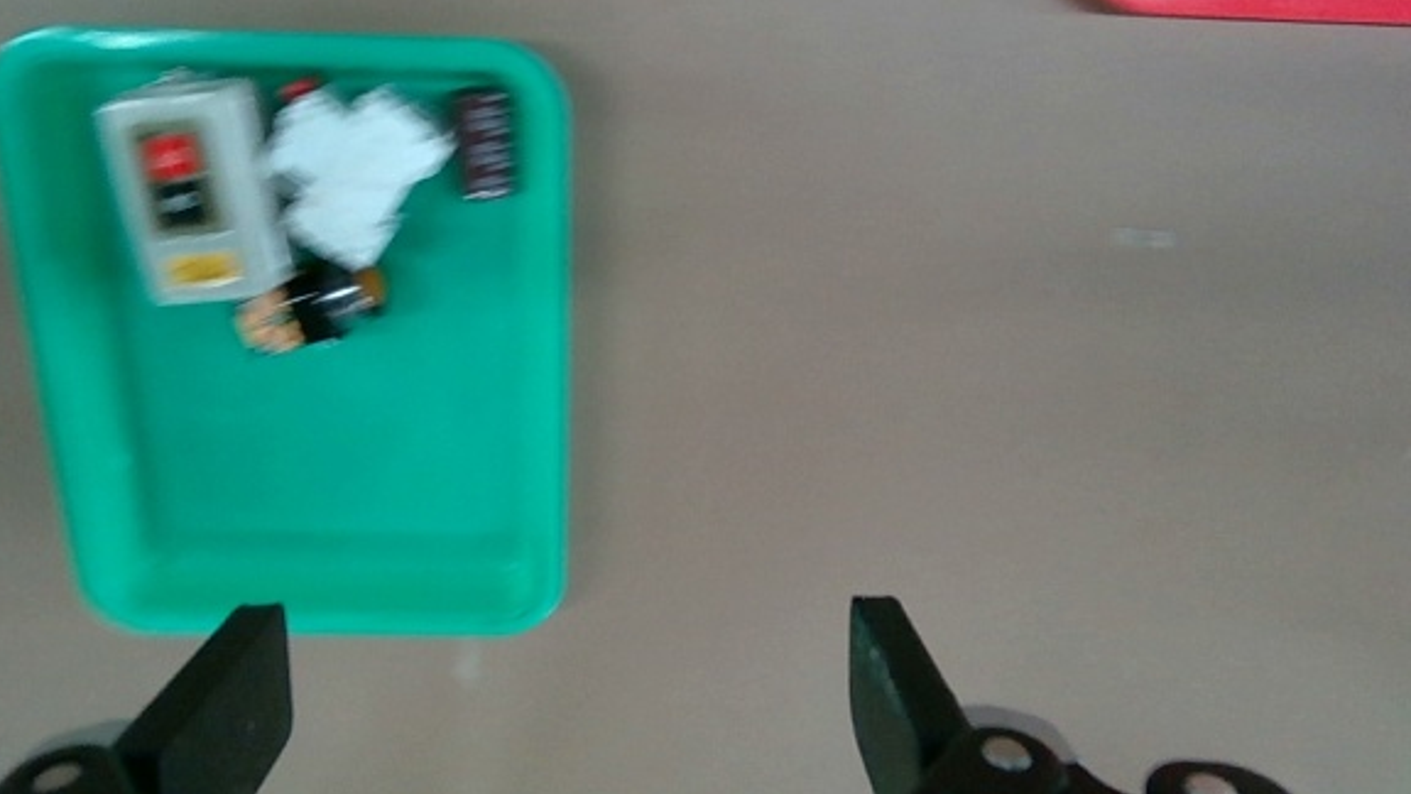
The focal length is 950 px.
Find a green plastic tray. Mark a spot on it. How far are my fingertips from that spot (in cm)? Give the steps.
Where the fingertips would meet: pixel (575, 617), depth ≈ 16.4 cm
Green plastic tray: pixel (368, 481), depth ≈ 53.4 cm
Ahead = object depth − fingertip depth = 53.4 − 16.4 = 37.0 cm
Right of the fingertips ≈ -14.0 cm
Down from the fingertips ≈ 6.4 cm
Straight-line distance = √(ahead² + right² + down²) = √(37.0² + (-14.0)² + 6.4²) = 40.1 cm
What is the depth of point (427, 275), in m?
0.49
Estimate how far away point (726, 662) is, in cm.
58.8
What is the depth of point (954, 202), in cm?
49.0
